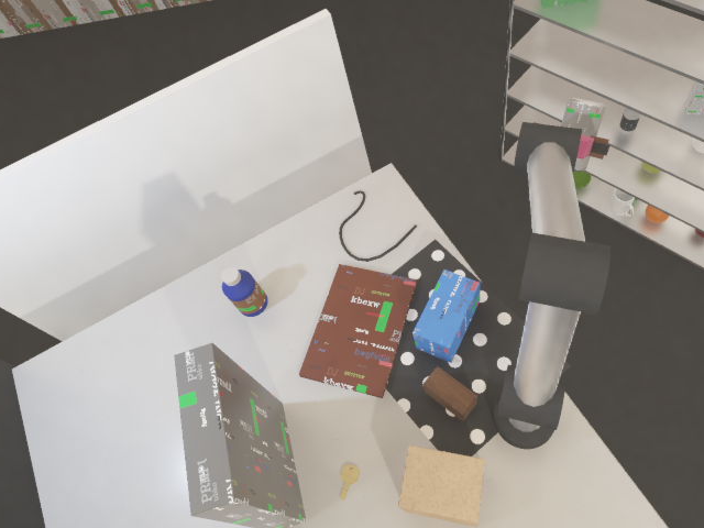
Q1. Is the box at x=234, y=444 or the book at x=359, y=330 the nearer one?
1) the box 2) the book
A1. 1

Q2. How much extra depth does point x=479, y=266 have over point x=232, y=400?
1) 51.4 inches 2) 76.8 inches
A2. 1

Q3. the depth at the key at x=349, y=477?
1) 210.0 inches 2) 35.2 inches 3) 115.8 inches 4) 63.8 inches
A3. 2

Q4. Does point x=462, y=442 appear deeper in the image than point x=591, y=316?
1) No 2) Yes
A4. 1

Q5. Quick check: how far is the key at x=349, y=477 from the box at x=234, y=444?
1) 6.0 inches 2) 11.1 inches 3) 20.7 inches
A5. 2

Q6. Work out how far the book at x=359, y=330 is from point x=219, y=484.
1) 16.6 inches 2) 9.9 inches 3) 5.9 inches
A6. 1

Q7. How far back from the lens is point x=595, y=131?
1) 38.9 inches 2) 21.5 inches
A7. 1

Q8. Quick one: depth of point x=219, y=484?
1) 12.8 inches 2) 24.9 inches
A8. 2

